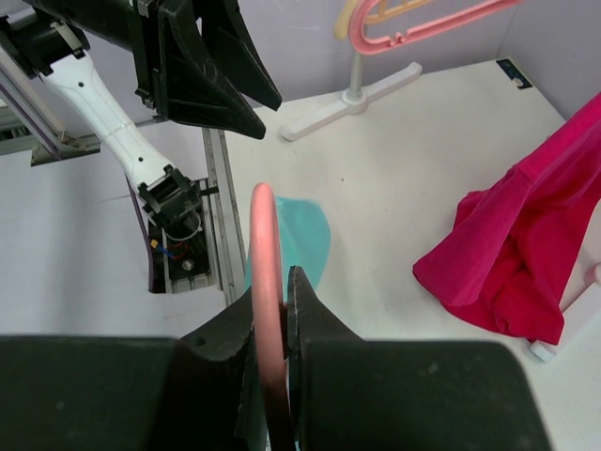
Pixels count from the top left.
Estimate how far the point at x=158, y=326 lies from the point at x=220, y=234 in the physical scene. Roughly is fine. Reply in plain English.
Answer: ~188 millimeters
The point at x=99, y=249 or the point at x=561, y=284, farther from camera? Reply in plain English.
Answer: The point at x=99, y=249 sits farther back.
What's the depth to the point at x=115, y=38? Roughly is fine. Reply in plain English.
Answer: I'd say 256 millimeters.
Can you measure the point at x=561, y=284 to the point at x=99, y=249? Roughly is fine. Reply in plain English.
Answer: 775 millimeters
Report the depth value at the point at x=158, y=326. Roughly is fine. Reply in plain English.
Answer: It's about 579 millimeters away.
